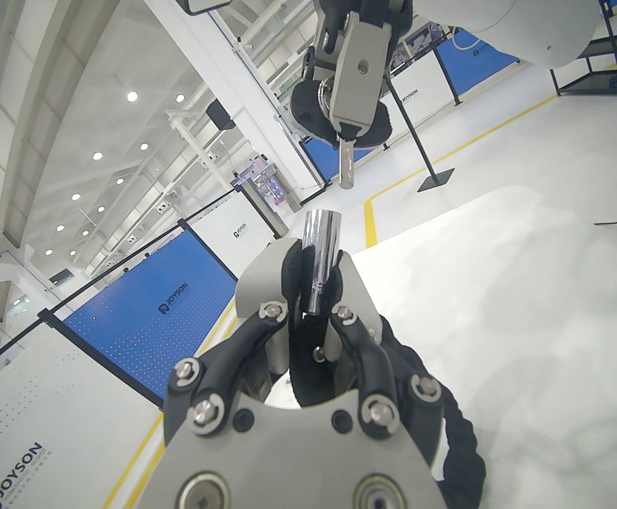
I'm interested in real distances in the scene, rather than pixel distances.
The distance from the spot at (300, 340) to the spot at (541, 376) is 1.0ft.
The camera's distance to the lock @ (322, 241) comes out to 0.4ft.
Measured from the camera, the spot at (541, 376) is 0.7ft away.
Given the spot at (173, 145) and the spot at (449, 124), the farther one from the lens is the spot at (173, 145).
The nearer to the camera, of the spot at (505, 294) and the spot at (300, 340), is the spot at (300, 340).
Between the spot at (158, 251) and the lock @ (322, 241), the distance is 8.4ft.
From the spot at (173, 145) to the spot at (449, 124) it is 19.7ft.
